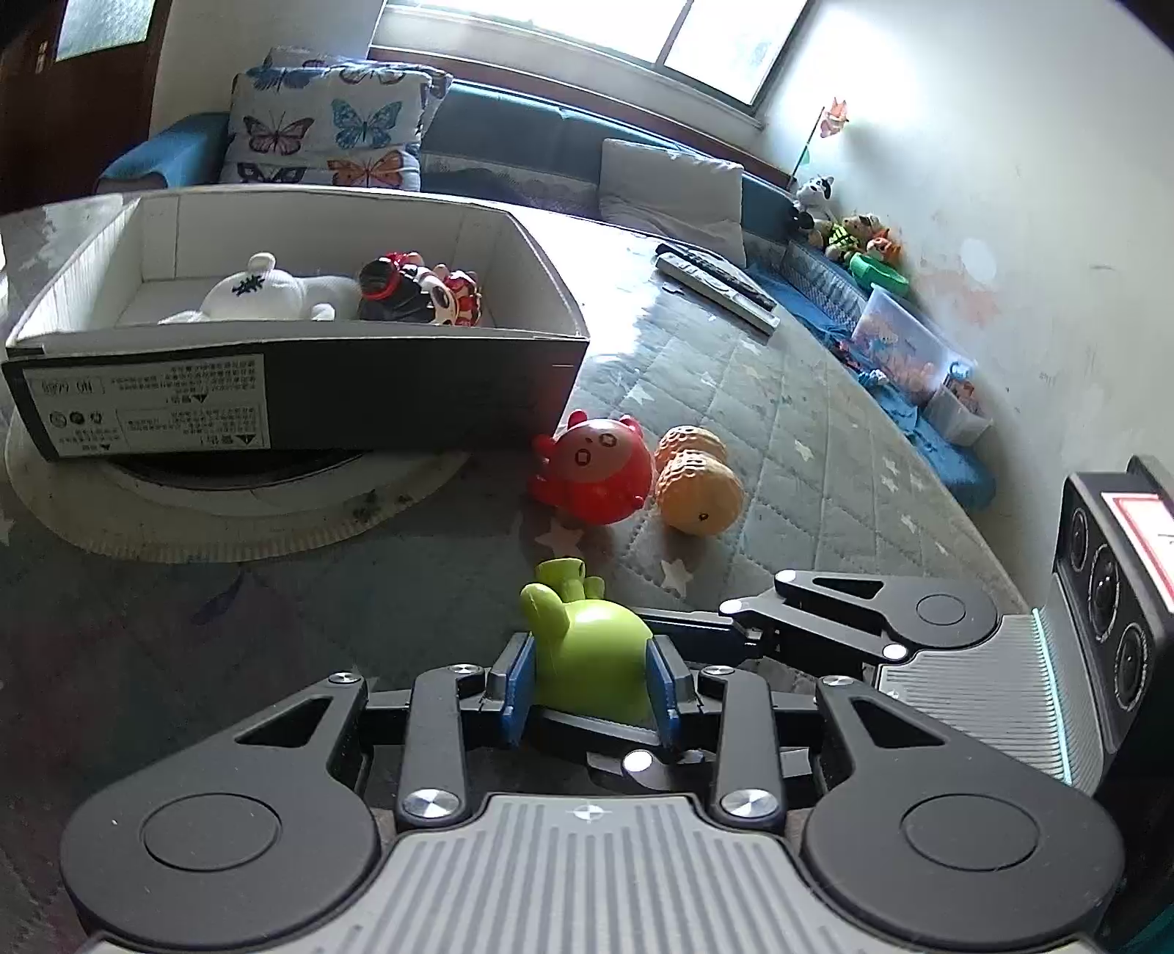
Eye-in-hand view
Leaving out the nearer of the red toy at <599, 474> and the green toy at <591, 665> to the camera, is the red toy at <599, 474> the one left? yes
After a quarter turn to the left, which edge would the quilted table cover at <808, 456> be closer to, the bottom or top? top
